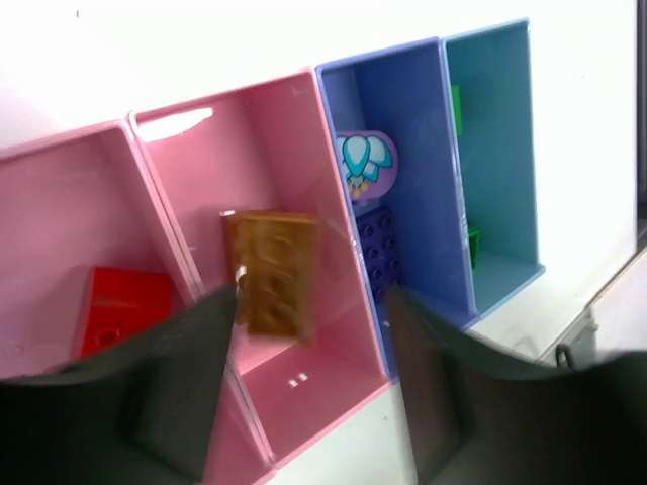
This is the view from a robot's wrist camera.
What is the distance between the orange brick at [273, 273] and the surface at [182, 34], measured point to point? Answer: Best guess: 5.0in.
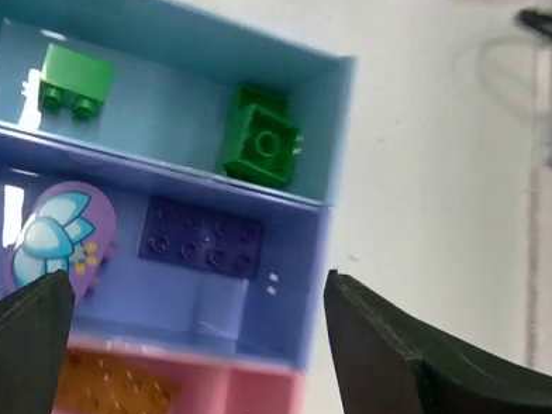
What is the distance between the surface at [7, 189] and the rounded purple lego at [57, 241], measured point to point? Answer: Best guess: 1.8in.
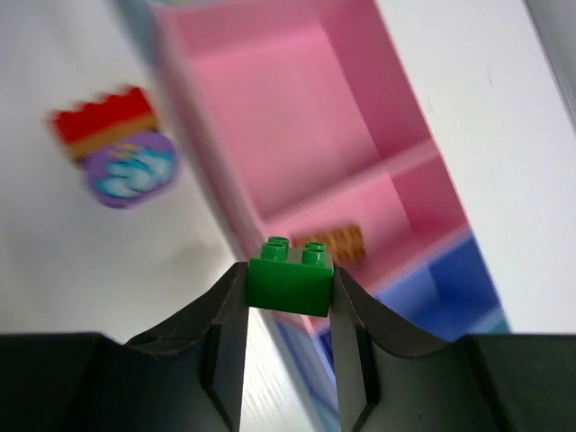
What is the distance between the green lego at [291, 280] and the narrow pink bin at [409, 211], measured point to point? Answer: Best guess: 9.6in.
